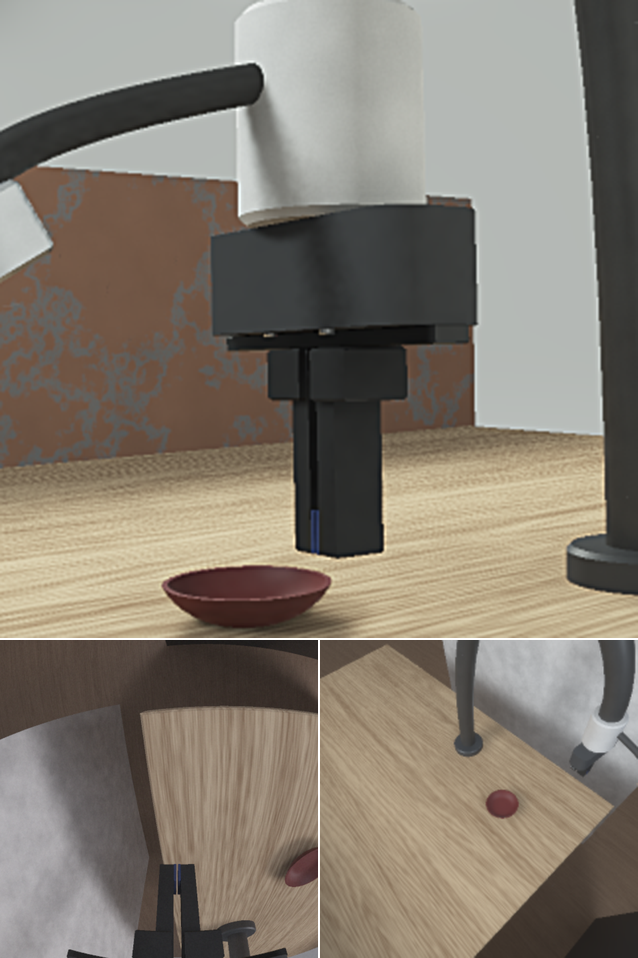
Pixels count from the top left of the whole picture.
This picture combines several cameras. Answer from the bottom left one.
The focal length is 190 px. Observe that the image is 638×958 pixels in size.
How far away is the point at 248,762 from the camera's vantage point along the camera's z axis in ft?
0.531

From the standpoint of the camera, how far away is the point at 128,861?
1.015m

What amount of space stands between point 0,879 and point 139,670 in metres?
1.045

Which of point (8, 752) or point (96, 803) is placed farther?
point (96, 803)

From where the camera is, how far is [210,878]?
249mm

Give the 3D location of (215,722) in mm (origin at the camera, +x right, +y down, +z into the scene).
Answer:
(46, -64, 148)

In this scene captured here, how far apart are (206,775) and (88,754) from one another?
1.871ft

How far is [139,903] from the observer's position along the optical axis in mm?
1130

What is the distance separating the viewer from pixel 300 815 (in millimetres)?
184

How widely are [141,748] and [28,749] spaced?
30.87 inches

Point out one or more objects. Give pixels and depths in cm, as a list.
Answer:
- bowl (309,866): 22.2 cm

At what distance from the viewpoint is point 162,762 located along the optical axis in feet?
0.562

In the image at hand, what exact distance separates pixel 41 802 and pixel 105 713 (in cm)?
55.0

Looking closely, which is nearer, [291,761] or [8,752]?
[291,761]

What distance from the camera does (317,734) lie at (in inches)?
5.36

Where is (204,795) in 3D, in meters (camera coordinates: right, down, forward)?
(0.045, -0.004, 0.184)

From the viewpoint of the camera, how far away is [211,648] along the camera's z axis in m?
0.765
